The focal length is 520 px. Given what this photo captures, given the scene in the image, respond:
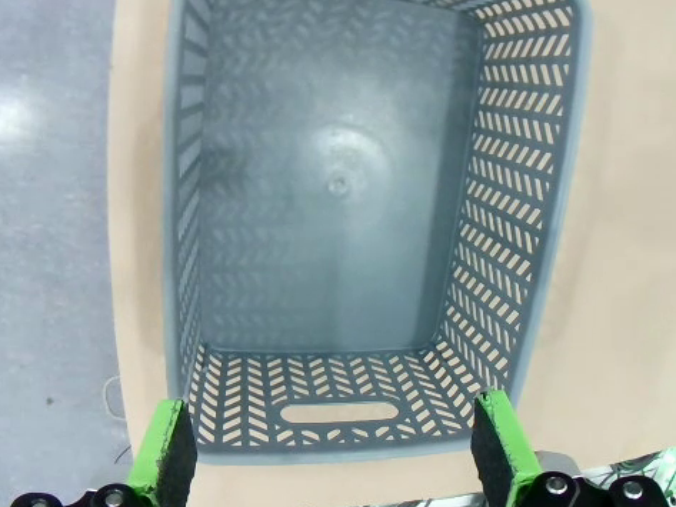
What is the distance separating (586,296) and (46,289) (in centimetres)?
126.8

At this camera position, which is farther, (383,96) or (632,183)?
(632,183)

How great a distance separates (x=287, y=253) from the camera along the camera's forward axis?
38.9 centimetres

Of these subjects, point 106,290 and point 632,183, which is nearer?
point 632,183

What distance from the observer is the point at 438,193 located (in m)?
0.396

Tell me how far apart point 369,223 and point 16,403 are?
55.94 inches

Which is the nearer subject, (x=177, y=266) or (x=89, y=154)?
(x=177, y=266)

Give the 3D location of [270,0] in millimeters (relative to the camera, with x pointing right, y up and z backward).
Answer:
(-47, 173, -325)

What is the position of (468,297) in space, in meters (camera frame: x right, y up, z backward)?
(0.100, -0.034, -0.391)

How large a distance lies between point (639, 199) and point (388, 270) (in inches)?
10.32

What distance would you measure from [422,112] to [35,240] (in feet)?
3.832

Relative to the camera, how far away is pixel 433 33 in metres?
0.353

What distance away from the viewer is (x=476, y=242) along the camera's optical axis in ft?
1.242

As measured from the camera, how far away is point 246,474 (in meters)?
0.457

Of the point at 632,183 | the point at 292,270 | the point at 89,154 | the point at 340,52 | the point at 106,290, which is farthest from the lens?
the point at 106,290

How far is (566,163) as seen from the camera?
0.901 ft

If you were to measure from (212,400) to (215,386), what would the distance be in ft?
0.057

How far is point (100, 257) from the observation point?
1.228m

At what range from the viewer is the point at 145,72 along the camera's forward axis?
1.086 feet

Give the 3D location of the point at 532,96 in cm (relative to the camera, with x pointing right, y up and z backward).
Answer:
(12.2, 10.0, -30.3)

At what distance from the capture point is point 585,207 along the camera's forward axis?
0.432 metres

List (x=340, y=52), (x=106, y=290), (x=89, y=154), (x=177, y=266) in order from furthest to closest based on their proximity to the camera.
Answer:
(x=106, y=290) > (x=89, y=154) > (x=340, y=52) > (x=177, y=266)

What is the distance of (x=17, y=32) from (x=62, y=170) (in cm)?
37.1
